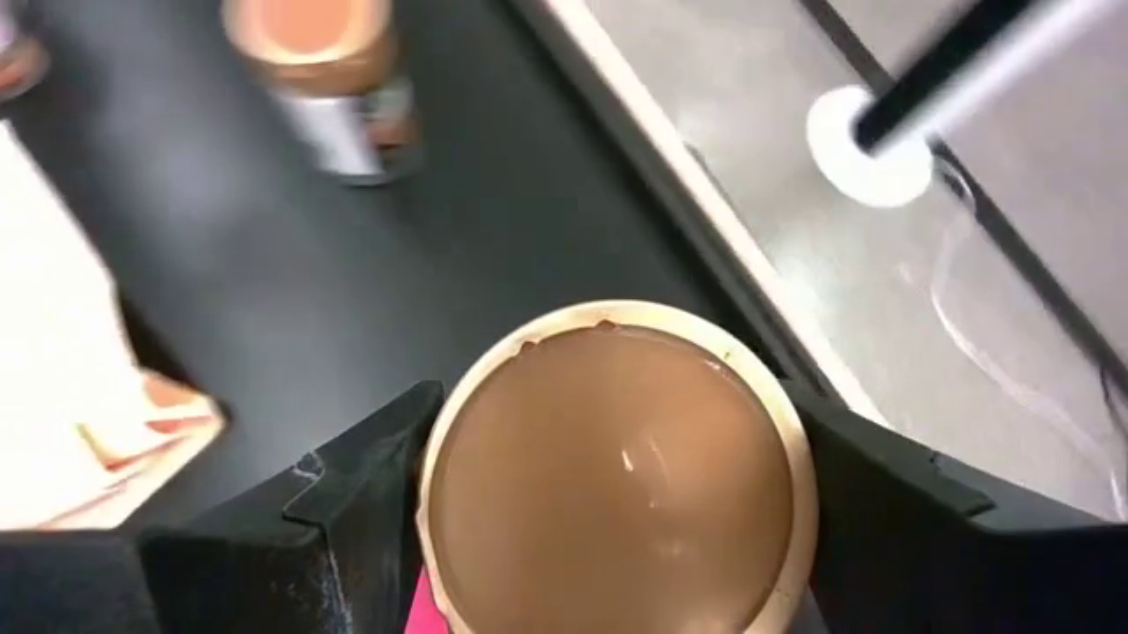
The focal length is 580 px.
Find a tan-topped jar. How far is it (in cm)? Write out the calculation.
Pixel: (617, 516)
Opposite edges: (423, 467), (811, 467)
Size in the image = 811 − 423 = 388 px
Actual size ≈ 5.7 cm
Depth = focal length × actual size / size in the image = 580 × 5.7 / 388 = 8.5 cm
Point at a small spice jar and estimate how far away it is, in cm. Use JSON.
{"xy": [319, 44], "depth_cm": 24.4}
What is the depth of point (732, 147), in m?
1.361
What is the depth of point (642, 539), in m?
0.082
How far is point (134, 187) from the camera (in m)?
0.335
